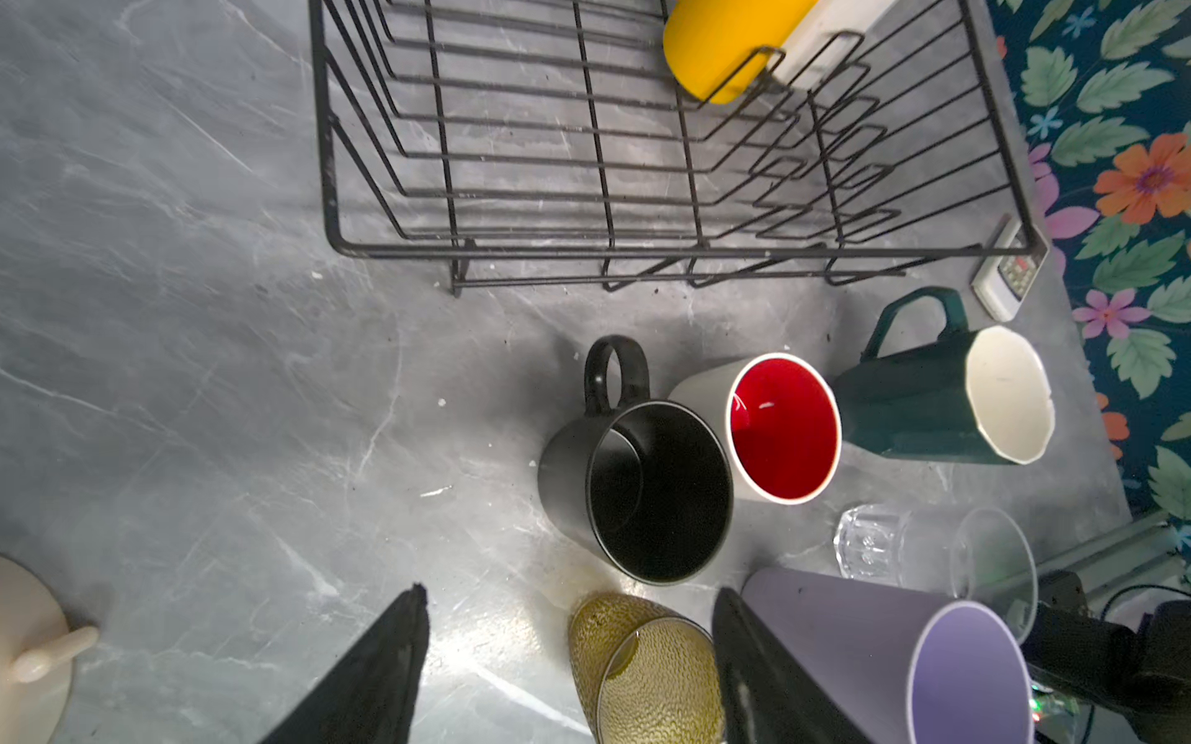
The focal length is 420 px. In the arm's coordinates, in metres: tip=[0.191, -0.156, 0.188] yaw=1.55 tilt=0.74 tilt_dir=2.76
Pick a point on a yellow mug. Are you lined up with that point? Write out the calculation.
Yellow mug: at (713, 37)
Going straight down, the gripper lands at: (480, 527)
Error right in the image ≈ 0.140 m
Error up in the image ≈ 0.308 m
Image right, in the arm's axes = (cos(yaw), sin(yaw)) = (cos(1.55), sin(1.55)) = (0.021, 1.000)
Image up, in the arm's axes = (-sin(yaw), cos(yaw)) = (-1.000, 0.021)
Move = error right × image right + error up × image up = 0.140 × (0.021, 1.000) + 0.308 × (-1.000, 0.021) = (-0.305, 0.146) m
New position = tip + move = (0.191, -0.156) + (-0.305, 0.146) = (-0.114, -0.010) m
Length of the move = √((-0.305)² + 0.146²) = 0.338 m
Lined up (within 0.02 m)? 0.338 ≥ 0.02, so no
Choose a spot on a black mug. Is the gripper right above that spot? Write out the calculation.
Black mug: at (634, 473)
Going straight down, the gripper lands at: (480, 527)
Error right in the image ≈ 0.104 m
Error up in the image ≈ 0.029 m
Image right, in the arm's axes = (cos(yaw), sin(yaw)) = (cos(1.55), sin(1.55)) = (0.021, 1.000)
Image up, in the arm's axes = (-sin(yaw), cos(yaw)) = (-1.000, 0.021)
Move = error right × image right + error up × image up = 0.104 × (0.021, 1.000) + 0.029 × (-1.000, 0.021) = (-0.027, 0.105) m
New position = tip + move = (0.191, -0.156) + (-0.027, 0.105) = (0.164, -0.051) m
Length of the move = √((-0.027)² + 0.105²) = 0.108 m
Lined up (within 0.02 m)? 0.108 ≥ 0.02, so no
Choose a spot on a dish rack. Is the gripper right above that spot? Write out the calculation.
Dish rack: at (523, 156)
Going straight down, the gripper lands at: (480, 527)
Error right in the image ≈ 0.020 m
Error up in the image ≈ 0.243 m
Image right, in the arm's axes = (cos(yaw), sin(yaw)) = (cos(1.55), sin(1.55)) = (0.021, 1.000)
Image up, in the arm's axes = (-sin(yaw), cos(yaw)) = (-1.000, 0.021)
Move = error right × image right + error up × image up = 0.020 × (0.021, 1.000) + 0.243 × (-1.000, 0.021) = (-0.243, 0.025) m
New position = tip + move = (0.191, -0.156) + (-0.243, 0.025) = (-0.052, -0.131) m
Length of the move = √((-0.243)² + 0.025²) = 0.244 m
Lined up (within 0.02 m)? 0.244 ≥ 0.02, so no
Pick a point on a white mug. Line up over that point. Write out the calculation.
White mug: at (763, 398)
Going straight down, the gripper lands at: (480, 527)
Error right in the image ≈ 0.193 m
Error up in the image ≈ 0.078 m
Image right, in the arm's axes = (cos(yaw), sin(yaw)) = (cos(1.55), sin(1.55)) = (0.021, 1.000)
Image up, in the arm's axes = (-sin(yaw), cos(yaw)) = (-1.000, 0.021)
Move = error right × image right + error up × image up = 0.193 × (0.021, 1.000) + 0.078 × (-1.000, 0.021) = (-0.074, 0.195) m
New position = tip + move = (0.191, -0.156) + (-0.074, 0.195) = (0.117, 0.039) m
Length of the move = √((-0.074)² + 0.195²) = 0.209 m
Lined up before moving (within 0.02 m)? 0.209 ≥ 0.02, so no
